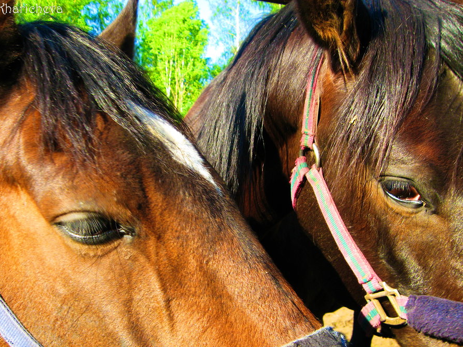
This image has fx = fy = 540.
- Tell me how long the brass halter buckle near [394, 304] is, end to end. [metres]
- I'd guess 0.050 m.
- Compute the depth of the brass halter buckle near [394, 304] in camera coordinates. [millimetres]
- The camera is 569 mm from the brass halter buckle near [394, 304].
